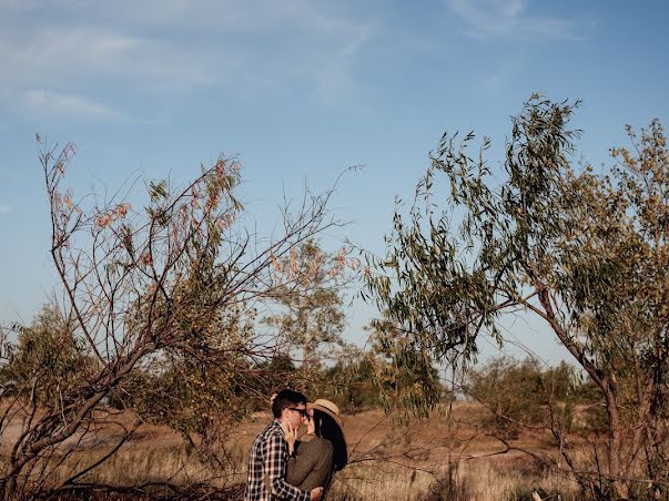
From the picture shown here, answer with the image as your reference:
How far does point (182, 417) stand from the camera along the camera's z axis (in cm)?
964

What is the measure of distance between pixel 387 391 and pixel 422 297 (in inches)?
47.8

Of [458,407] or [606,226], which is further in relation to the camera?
[458,407]

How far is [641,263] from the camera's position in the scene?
9766 mm

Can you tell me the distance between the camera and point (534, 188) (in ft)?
30.5

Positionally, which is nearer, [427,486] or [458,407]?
[427,486]

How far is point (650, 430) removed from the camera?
8.69 m

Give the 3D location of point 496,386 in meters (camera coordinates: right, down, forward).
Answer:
(5.14, 4.32, 23.79)

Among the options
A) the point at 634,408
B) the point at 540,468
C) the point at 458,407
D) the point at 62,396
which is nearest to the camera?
the point at 62,396

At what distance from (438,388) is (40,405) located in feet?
15.4

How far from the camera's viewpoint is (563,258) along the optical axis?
8.83 m

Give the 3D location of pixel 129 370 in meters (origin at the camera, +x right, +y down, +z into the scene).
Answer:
(-2.19, 1.28, 7.77)

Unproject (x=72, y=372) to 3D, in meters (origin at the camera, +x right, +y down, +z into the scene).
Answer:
(-2.88, 1.35, 7.98)

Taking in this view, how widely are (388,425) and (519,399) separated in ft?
16.3

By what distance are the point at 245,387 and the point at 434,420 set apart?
19685 mm

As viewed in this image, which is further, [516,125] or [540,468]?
[540,468]

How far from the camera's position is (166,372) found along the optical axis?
890 cm

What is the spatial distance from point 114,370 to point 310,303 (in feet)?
7.94

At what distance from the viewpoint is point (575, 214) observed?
30.9ft

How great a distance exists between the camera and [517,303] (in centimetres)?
884

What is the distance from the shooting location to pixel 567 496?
41.7 feet

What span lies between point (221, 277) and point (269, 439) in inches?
104

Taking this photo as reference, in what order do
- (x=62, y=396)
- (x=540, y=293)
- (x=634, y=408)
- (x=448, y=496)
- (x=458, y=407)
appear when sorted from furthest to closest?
(x=458, y=407), (x=448, y=496), (x=634, y=408), (x=540, y=293), (x=62, y=396)
